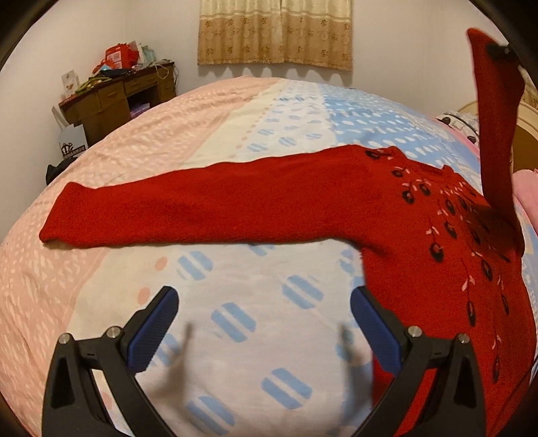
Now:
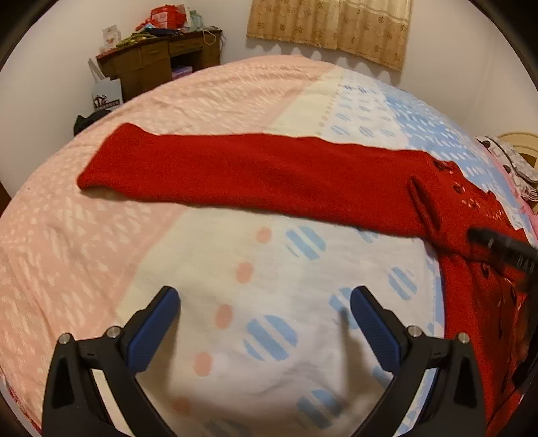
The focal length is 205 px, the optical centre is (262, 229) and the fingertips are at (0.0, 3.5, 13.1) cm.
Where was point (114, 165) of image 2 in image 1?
[63, 221]
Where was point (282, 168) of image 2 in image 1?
[185, 201]
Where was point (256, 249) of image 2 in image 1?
[153, 276]
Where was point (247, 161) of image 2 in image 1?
[159, 200]
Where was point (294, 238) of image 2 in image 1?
[184, 263]
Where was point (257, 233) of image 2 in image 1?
[156, 263]
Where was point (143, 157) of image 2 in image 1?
[83, 210]
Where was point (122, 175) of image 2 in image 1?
[69, 228]
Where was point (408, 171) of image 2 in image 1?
[328, 170]
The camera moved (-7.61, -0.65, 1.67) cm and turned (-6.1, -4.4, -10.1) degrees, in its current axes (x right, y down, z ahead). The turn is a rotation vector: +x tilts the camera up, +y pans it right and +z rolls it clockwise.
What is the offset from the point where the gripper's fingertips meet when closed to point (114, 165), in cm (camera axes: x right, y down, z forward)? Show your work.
Same point in image 1: (63, 221)
Lens distortion: too large to triangulate
Depth ≈ 15.5 cm
Right of the camera ≈ -14.5 cm
Down from the camera ≈ -6.2 cm
From the fingertips = (right, down, depth) − fingertips = (-14.5, -6.2, 15.5) − (0.0, 3.5, 13.1) = (-14.5, -9.7, 2.4) cm
Between the fingers? no
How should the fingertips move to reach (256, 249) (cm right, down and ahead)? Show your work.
Same point in image 1: (153, 276)
Lens distortion: too large to triangulate
Depth ≈ 13.9 cm
Right of the camera = (x − centre x) × depth / focal length = (256 − 262) × 13.9 / 205 = -0.4 cm
Down from the camera = (y − centre y) × depth / focal length = (249 − 229) × 13.9 / 205 = 1.4 cm
From the fingertips = (right, down, depth) − fingertips = (-0.4, 1.4, 13.9) − (0.0, 3.5, 13.1) = (-0.4, -2.1, 0.8) cm
Between the fingers? no
